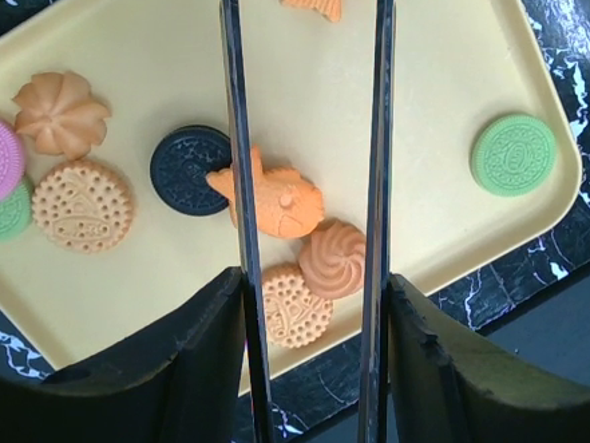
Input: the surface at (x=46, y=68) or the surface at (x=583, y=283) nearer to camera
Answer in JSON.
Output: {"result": "surface at (x=46, y=68)"}
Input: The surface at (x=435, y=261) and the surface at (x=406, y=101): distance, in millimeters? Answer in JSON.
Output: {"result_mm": 94}
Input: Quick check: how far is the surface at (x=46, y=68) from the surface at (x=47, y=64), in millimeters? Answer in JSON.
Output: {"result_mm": 2}
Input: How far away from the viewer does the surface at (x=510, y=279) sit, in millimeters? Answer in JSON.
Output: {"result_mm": 306}
